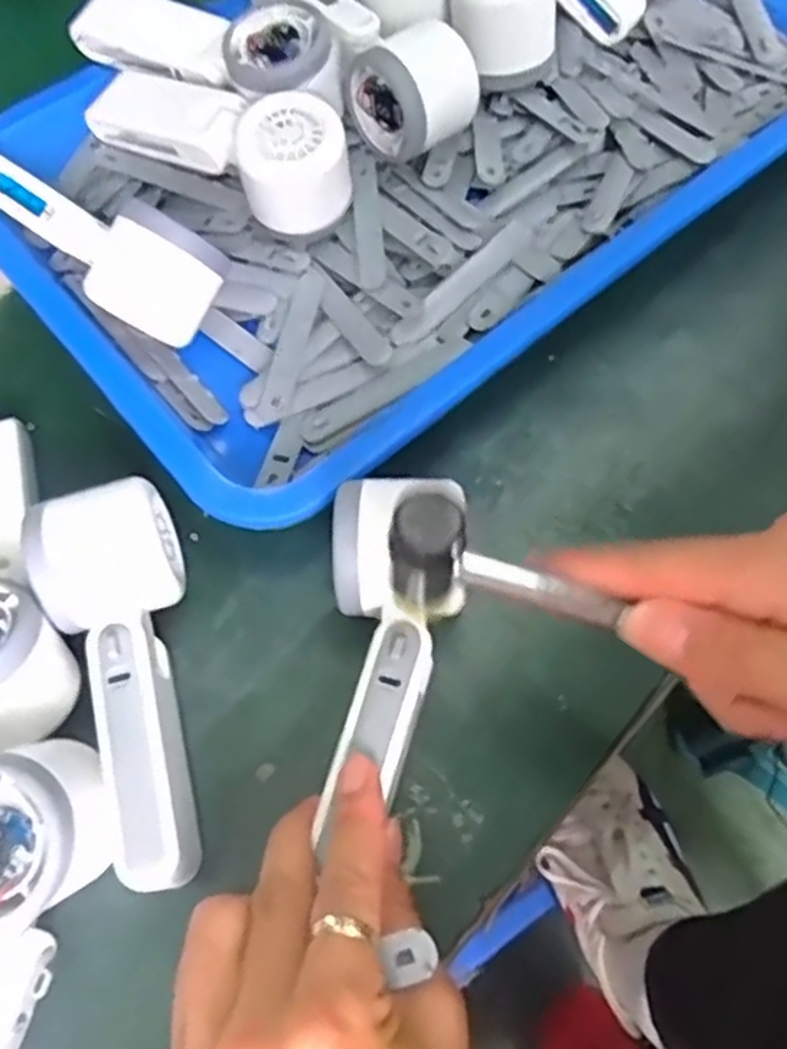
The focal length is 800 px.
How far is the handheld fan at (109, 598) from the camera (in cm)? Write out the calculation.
Edges: (79, 491), (193, 877)
True span ≈ 16.4 cm
Span in the image = √((193 − 79)² + (877 − 491)²) = 402 px
Distance from the camera = focal length × true span ÷ span in the image = 800 × 16.4 ÷ 402 = 32.6 cm
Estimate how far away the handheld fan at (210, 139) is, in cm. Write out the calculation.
Edges: (116, 76), (352, 201)
True span ≈ 14.8 cm
Span in the image = √((352 − 116)² + (201 − 76)²) = 267 px
Distance from the camera = focal length × true span ÷ span in the image = 800 × 14.8 ÷ 267 = 44.3 cm
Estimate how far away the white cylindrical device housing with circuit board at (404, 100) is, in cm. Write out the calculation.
Edges: (353, 124), (471, 54)
True span ≈ 7.6 cm
Span in the image = √((471 − 353)² + (124 − 54)²) = 137 px
Distance from the camera = focal length × true span ÷ span in the image = 800 × 7.6 ÷ 137 = 44.4 cm
